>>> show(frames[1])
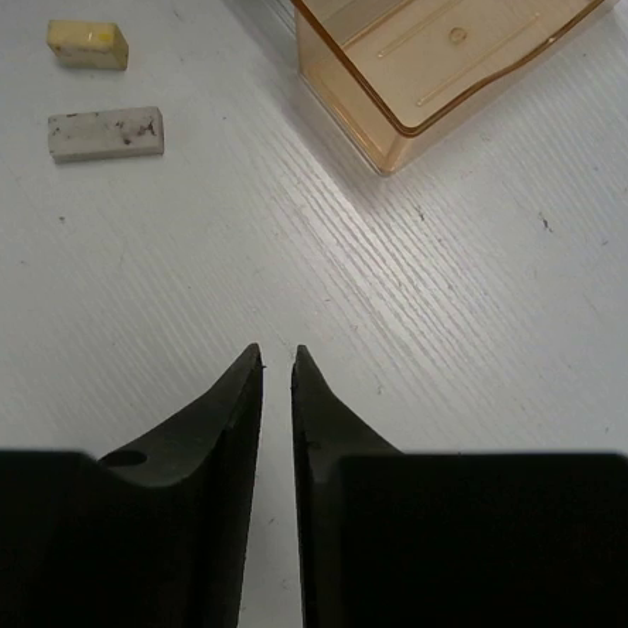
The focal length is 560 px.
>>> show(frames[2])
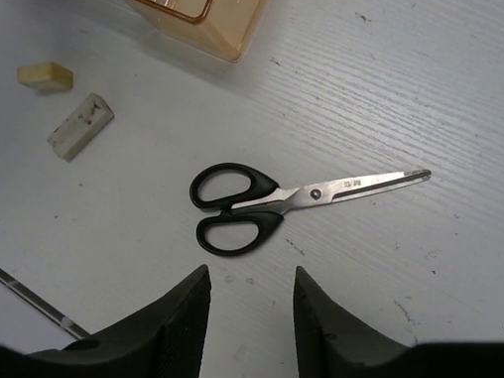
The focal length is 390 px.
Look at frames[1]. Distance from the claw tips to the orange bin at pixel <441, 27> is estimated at twenty-two centimetres.
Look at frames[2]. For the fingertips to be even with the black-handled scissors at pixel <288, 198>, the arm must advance ten centimetres.
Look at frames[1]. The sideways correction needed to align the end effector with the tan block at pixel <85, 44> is ten centimetres left.
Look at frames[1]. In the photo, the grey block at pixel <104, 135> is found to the left of the gripper.
